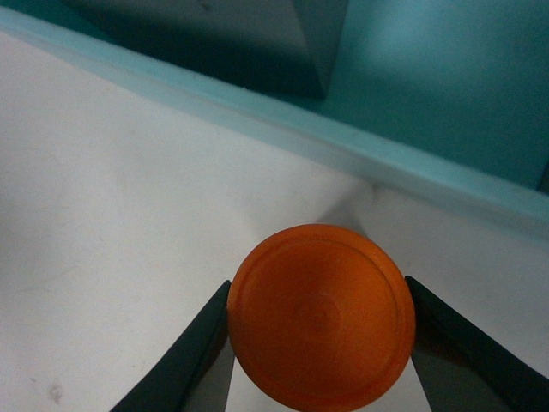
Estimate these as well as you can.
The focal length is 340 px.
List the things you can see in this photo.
A round orange object, two dark gripper fingers, a pale surface, and a teal tray-like thing with a block-shaped form in it.

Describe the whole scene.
Two dark gripper fingers reach in from the bottom of the view, with a round orange object between them. Below is a pale, slightly marked surface. Across the top is a teal tray-like thing with a raised edge and a block-shaped form in it.

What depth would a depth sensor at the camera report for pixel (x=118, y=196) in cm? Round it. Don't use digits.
nineteen centimetres

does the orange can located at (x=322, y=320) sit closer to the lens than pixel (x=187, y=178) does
yep

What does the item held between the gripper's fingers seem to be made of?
It looks like it is made of smooth plastic, though the photo alone can't confirm that.

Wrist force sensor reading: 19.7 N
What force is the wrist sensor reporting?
19.7 N

